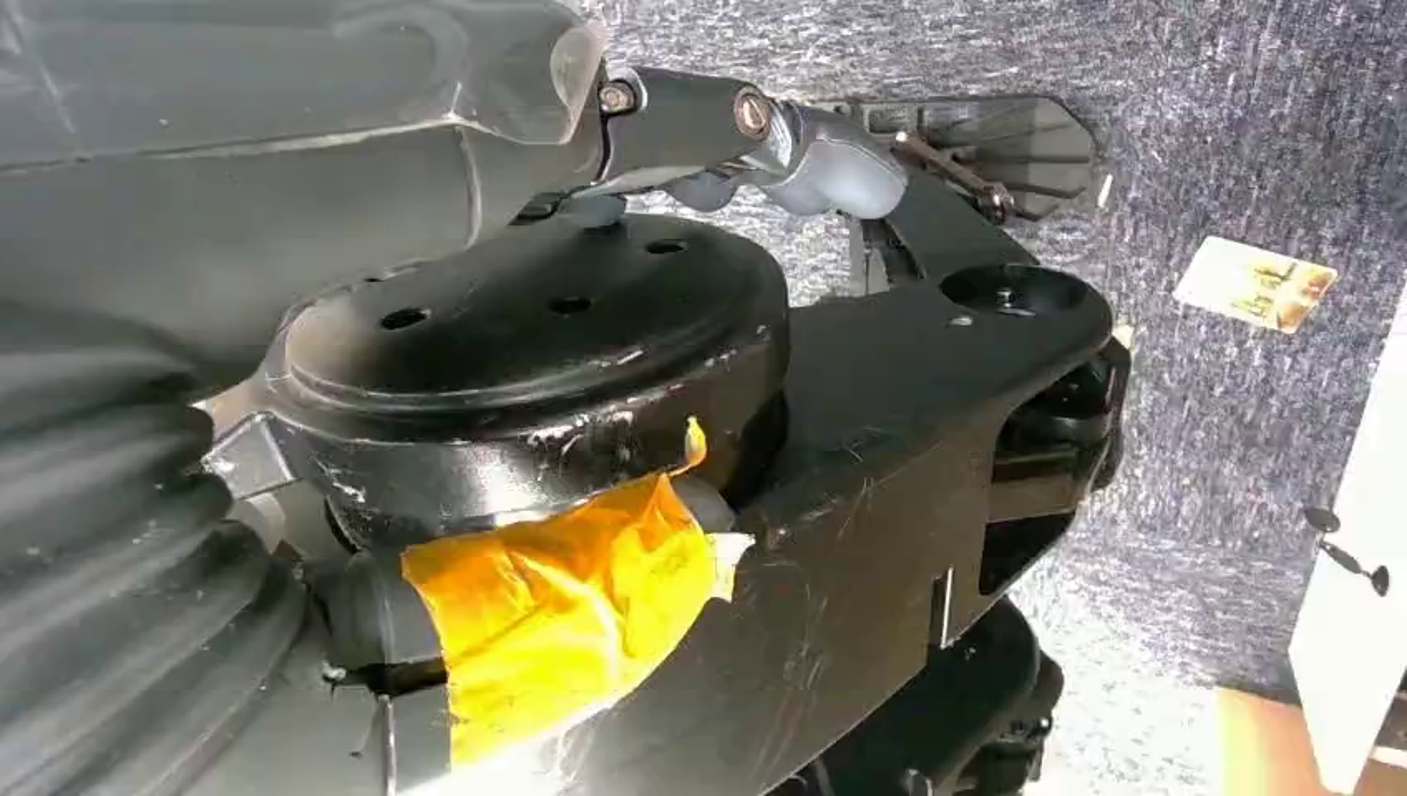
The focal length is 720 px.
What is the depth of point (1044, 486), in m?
0.226
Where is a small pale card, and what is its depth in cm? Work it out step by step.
Location: (1248, 282)
Endpoints: (1245, 320), (1265, 251)
Size in the image = √((1265 − 1245)² + (320 − 251)²) = 72 px
Physical size ≈ 5.7 cm
Distance = focal length × physical size / size in the image = 720 × 5.7 / 72 = 57.0 cm
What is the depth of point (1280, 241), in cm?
54.8
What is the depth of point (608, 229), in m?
0.169
